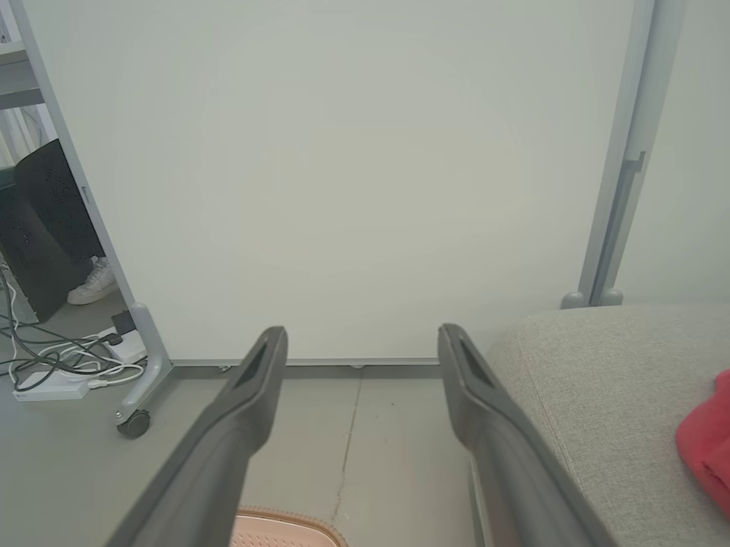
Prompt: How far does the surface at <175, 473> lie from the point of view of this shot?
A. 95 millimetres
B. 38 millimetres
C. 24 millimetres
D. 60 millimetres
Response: D

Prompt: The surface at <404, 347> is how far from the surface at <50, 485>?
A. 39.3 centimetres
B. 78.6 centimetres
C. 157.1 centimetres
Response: B

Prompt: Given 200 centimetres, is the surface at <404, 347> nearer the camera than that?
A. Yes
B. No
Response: A

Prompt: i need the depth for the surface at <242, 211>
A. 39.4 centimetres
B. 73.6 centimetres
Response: B

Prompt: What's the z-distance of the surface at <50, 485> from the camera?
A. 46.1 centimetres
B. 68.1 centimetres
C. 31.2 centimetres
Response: B

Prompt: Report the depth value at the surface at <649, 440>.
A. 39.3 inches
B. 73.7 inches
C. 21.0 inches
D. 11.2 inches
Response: D

